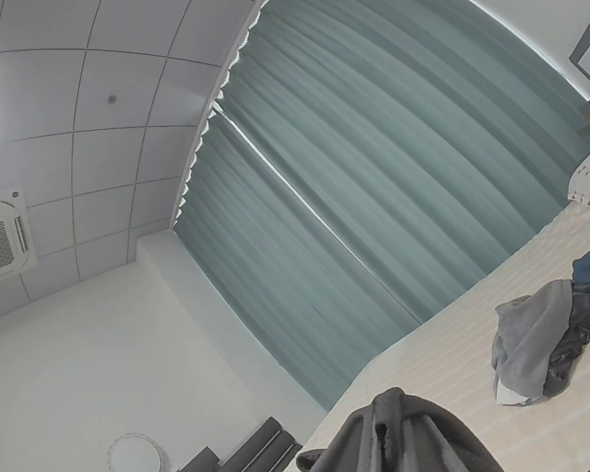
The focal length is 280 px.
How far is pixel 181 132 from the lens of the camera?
2.62 meters

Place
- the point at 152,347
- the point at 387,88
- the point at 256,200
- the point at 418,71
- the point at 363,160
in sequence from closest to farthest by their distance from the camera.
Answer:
the point at 418,71 → the point at 387,88 → the point at 363,160 → the point at 256,200 → the point at 152,347

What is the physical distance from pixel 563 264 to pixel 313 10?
216.5cm

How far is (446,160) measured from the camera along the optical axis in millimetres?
1455

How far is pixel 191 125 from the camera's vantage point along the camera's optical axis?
2648 millimetres

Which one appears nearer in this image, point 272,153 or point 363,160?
point 363,160

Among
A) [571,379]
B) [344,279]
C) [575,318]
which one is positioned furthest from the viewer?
[344,279]

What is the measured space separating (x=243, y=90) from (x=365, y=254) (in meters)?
1.68

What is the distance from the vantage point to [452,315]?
1.15 m

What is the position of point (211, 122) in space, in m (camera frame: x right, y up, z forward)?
(-0.813, 1.048, 2.668)

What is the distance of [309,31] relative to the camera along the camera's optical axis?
1.82 meters

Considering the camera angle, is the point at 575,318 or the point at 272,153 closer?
the point at 575,318

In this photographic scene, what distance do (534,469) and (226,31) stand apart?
283.9 cm

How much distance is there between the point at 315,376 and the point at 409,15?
3036mm

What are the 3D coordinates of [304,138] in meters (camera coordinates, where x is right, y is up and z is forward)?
(0.050, 0.701, 2.043)

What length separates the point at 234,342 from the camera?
2.88m

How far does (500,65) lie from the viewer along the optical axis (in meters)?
1.14

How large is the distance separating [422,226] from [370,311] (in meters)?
0.78

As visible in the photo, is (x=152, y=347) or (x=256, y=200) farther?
(x=152, y=347)

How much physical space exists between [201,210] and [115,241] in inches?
39.95

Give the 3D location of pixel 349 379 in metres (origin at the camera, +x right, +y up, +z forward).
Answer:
(0.446, -1.292, 2.366)

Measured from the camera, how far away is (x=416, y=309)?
1.80 m

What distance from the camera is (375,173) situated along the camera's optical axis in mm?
1764
